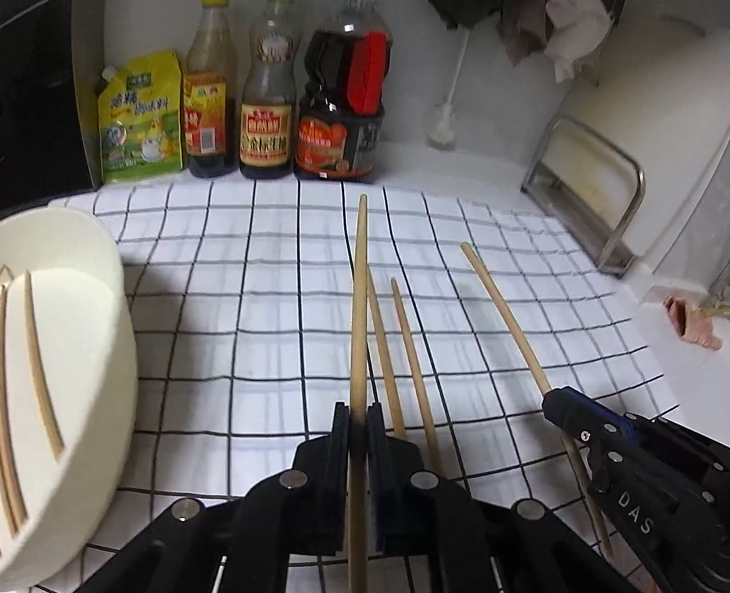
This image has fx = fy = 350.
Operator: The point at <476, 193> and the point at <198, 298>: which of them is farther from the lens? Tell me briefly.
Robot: The point at <476, 193>, I'd say.
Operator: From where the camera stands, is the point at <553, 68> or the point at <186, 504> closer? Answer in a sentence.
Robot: The point at <186, 504> is closer.
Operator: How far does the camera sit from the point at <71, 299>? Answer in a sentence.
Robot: It's about 194 mm away.
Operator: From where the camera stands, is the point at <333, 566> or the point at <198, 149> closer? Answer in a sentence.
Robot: The point at <333, 566> is closer to the camera.
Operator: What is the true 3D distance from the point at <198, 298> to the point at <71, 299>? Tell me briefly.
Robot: Looks like 110 mm.
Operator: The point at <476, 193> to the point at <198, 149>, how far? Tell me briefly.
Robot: About 393 mm.
